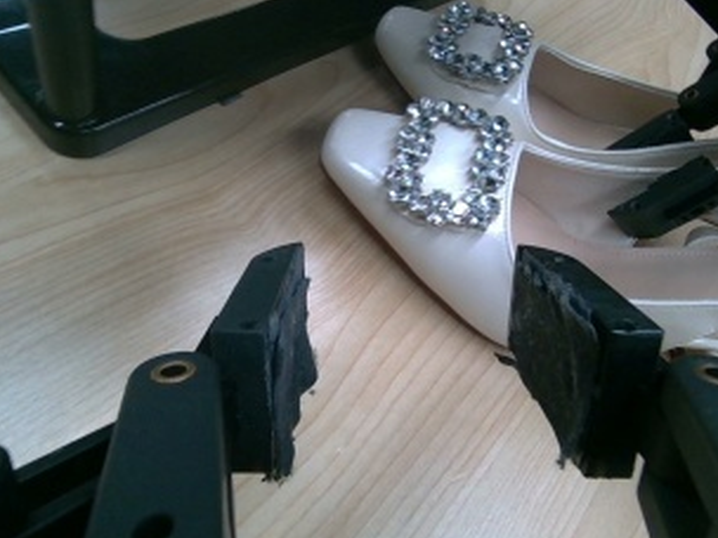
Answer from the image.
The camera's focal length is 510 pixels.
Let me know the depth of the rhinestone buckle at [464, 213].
Approximately 7 inches.
